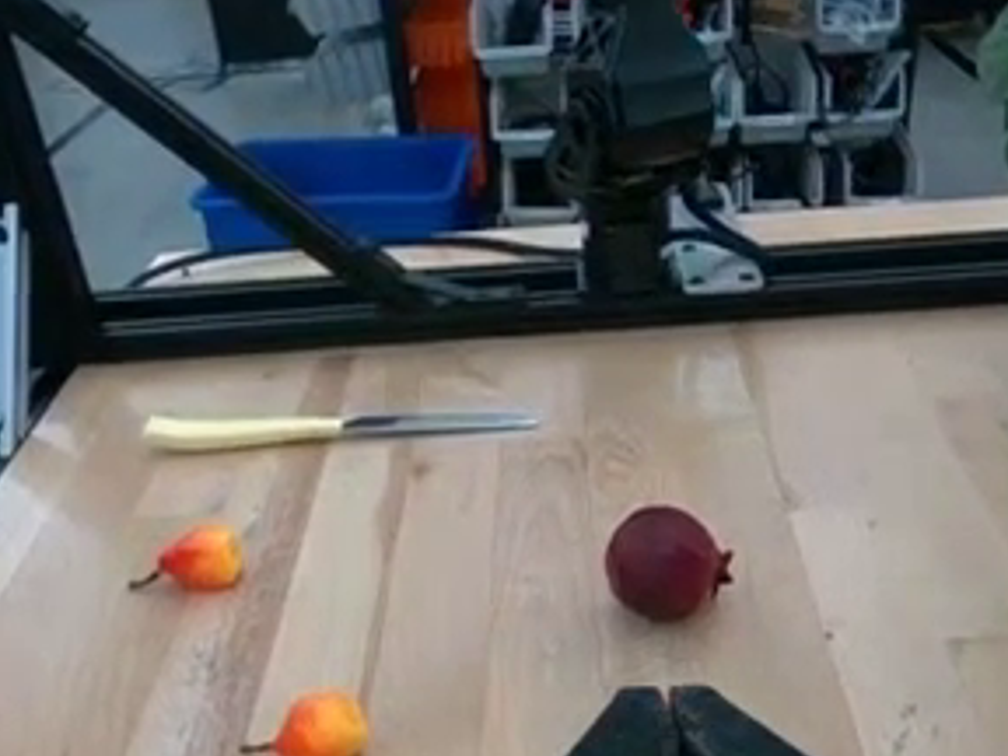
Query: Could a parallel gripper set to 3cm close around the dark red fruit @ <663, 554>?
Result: No.
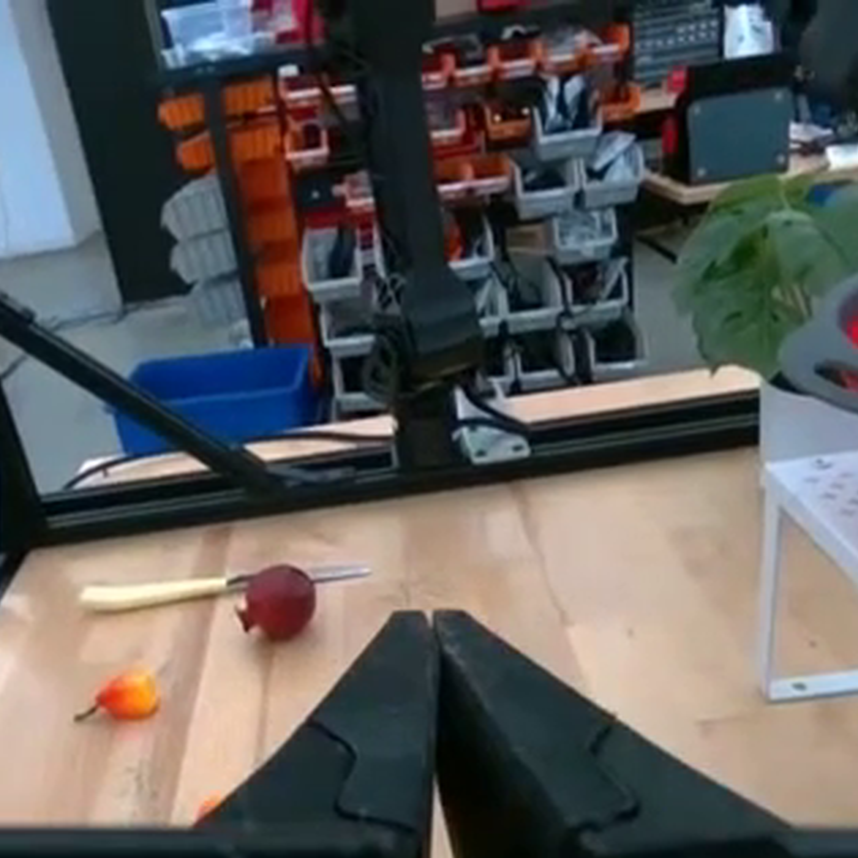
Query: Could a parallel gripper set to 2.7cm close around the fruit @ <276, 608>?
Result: No.
